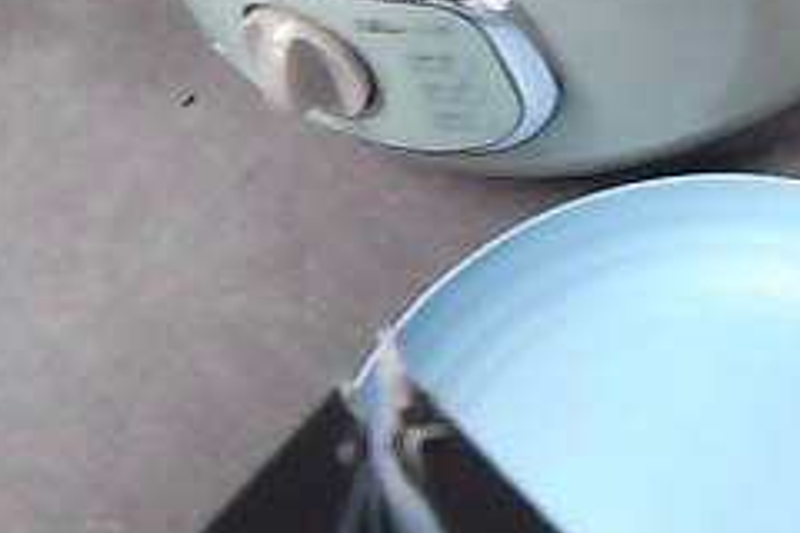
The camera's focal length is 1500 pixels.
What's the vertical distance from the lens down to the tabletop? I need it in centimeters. The camera is 37.9 cm above the tabletop.
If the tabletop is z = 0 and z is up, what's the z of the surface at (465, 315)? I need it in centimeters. Relative to the tabletop, the height of the surface at (465, 315) is 1.9 cm.
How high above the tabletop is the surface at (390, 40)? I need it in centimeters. Measured up from the tabletop, the surface at (390, 40) is at 9.6 cm.
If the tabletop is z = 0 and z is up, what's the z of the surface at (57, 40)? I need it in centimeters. The surface at (57, 40) is 0.0 cm above the tabletop.
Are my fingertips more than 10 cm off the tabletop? Yes
